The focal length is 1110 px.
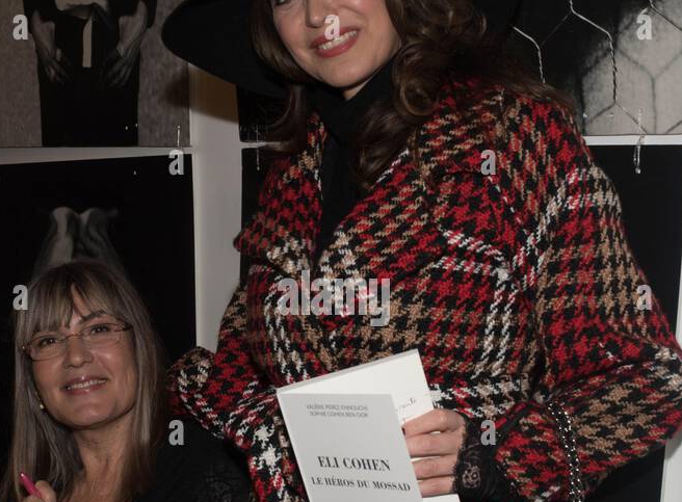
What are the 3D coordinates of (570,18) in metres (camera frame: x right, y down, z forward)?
(0.44, -0.44, 2.16)

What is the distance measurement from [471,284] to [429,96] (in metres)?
0.29

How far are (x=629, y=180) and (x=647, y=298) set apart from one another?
0.66 m

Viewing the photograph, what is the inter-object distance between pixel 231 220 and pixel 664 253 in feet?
3.43

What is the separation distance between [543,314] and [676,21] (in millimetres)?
825

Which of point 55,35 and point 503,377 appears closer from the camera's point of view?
point 503,377

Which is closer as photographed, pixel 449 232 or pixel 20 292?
pixel 449 232

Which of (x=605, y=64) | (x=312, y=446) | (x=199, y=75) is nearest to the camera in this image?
(x=312, y=446)

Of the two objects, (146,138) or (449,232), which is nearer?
(449,232)

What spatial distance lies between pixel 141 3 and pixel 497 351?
1594 mm

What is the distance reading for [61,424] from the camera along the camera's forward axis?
2.13 meters

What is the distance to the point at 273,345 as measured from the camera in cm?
163

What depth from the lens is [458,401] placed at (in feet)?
4.81

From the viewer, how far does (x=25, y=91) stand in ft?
9.66

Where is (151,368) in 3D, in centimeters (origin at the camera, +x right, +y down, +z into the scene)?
(-36, 23, 211)

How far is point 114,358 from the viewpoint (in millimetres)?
2081

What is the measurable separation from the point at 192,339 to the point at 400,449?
148 centimetres

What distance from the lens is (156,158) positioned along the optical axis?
2728 mm

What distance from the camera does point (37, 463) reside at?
213cm

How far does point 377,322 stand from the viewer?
4.94 feet

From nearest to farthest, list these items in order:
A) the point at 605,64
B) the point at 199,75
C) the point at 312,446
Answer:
1. the point at 312,446
2. the point at 605,64
3. the point at 199,75

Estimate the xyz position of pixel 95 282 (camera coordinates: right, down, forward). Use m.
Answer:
(-0.47, 0.06, 2.13)

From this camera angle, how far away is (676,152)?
2045mm
